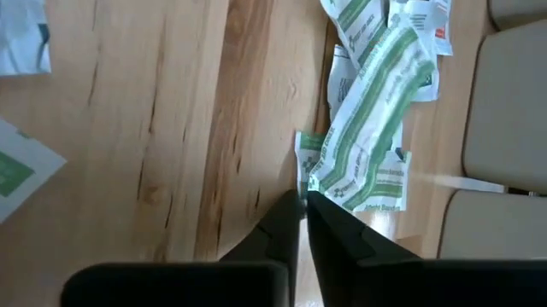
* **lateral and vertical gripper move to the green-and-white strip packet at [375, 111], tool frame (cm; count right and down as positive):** [3.2, -3.1]
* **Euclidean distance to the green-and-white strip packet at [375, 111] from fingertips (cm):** 5.0
